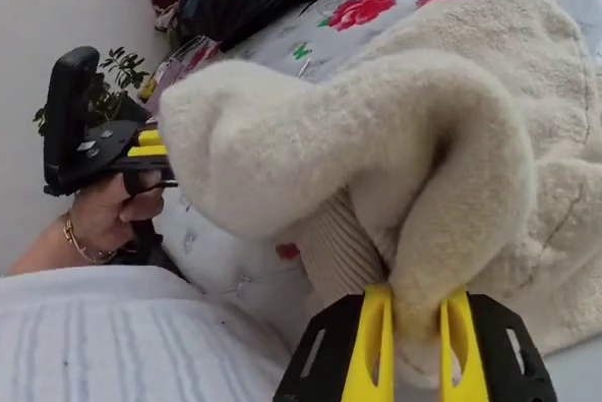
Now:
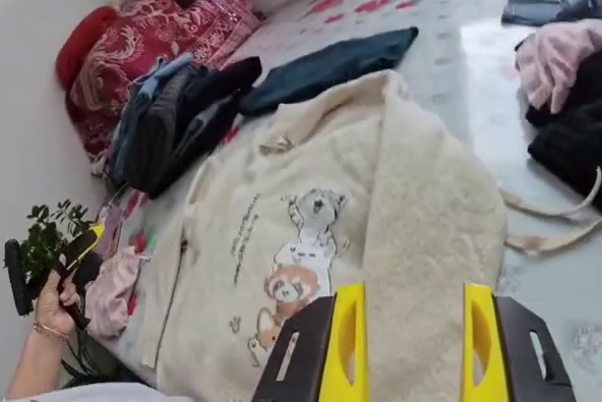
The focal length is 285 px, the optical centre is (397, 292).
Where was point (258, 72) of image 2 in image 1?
out of view
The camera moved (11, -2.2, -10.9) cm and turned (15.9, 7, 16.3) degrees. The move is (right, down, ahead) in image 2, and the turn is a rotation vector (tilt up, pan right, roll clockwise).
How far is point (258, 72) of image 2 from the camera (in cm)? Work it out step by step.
Match in image 1: out of view, so can't triangulate
Depth ≈ 62.3 cm
